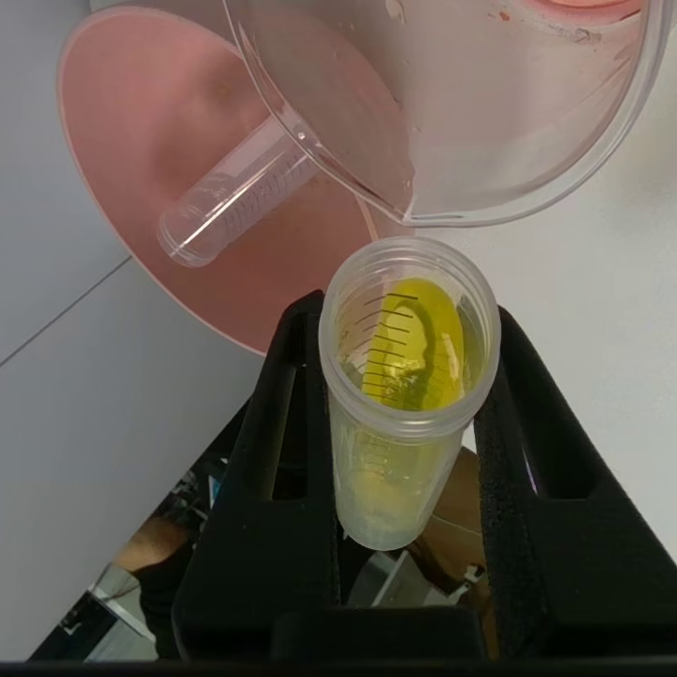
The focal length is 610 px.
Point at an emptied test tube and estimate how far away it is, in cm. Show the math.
Position in the image: (266, 167)
Endpoints: (210, 173), (255, 222)
Span in the image = √((255 − 210)² + (222 − 173)²) = 67 px
True span ≈ 2.7 cm
Distance = focal length × true span ÷ span in the image = 610 × 2.7 ÷ 67 = 24.6 cm
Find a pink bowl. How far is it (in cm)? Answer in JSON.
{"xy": [162, 106], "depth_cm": 25.9}
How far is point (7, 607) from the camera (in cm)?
52.8
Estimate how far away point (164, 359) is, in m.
0.558
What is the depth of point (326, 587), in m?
0.068
